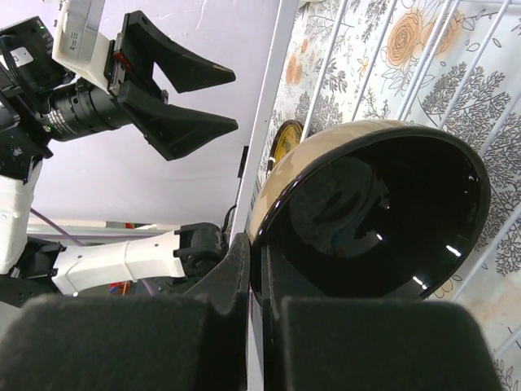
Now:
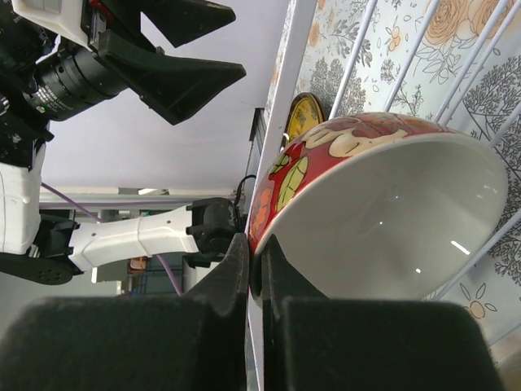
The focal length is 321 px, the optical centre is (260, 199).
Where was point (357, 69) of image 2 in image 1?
[335, 96]
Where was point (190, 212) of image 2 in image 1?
[178, 236]
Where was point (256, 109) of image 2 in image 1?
[245, 147]
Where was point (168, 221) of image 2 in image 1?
[156, 245]
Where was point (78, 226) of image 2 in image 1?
[64, 249]
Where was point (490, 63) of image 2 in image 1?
[439, 73]
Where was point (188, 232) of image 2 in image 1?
[175, 255]
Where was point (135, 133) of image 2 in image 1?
[127, 167]
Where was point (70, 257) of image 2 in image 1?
[53, 278]
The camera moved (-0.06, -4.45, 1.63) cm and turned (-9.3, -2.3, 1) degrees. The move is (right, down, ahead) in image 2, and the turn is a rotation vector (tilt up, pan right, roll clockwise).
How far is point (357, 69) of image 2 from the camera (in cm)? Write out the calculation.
In image 1: (335, 96)
Lens distortion: small
With the camera's turn undone = (335, 96) rotated by (9.3, 2.3, -1) degrees = (352, 32)
Shift in y = 32 - 69 = -37 px
Pixels from centre = 32 - 199 = -167 px
Depth = (focal length × move down - pixels from centre × move ahead) / shift = (321 × (-4.45) - (-167) × 1.63) / (-37) = (-1428.45 - (-272.21)) / (-37) = -1156.24 / (-37) = 31.2 cm
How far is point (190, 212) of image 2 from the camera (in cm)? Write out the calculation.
In image 1: (178, 236)
Lens distortion: small
With the camera's turn undone = (178, 236) rotated by (9.3, 2.3, -1) degrees = (192, 185)
Shift in y = 185 - 212 = -27 px
Pixels from centre = 185 - 199 = -14 px
Depth = (focal length × move down - pixels from centre × move ahead) / shift = (321 × (-4.45) - (-14) × 1.63) / (-27) = (-1428.45 - (-22.82)) / (-27) = -1405.63 / (-27) = 52.1 cm
